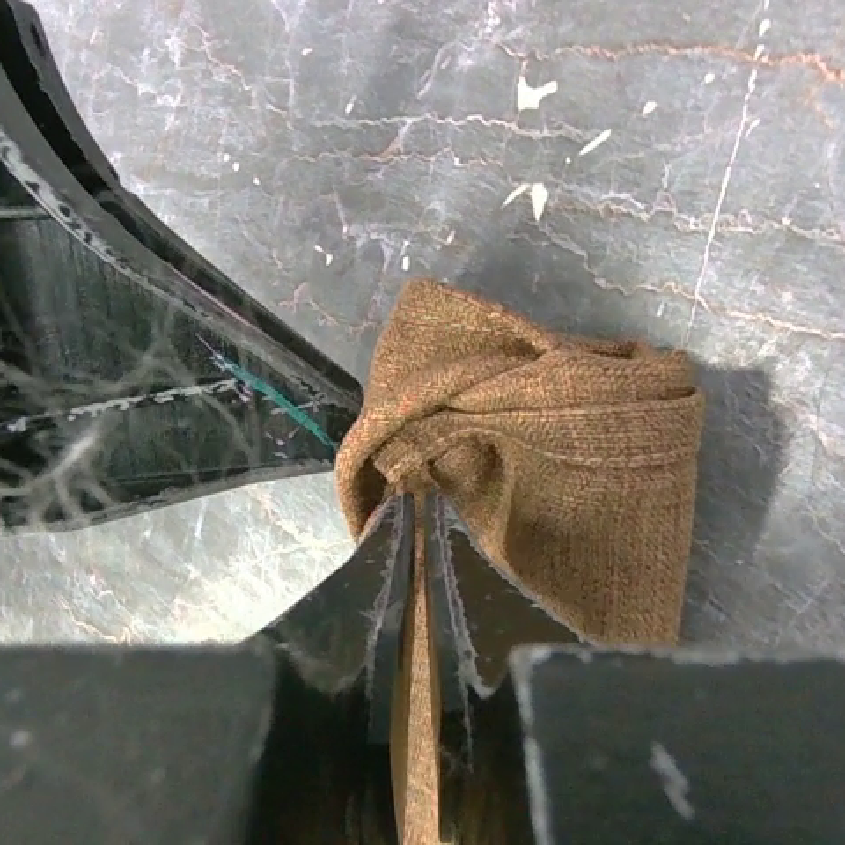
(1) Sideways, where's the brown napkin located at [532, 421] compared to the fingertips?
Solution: right: 2 centimeters
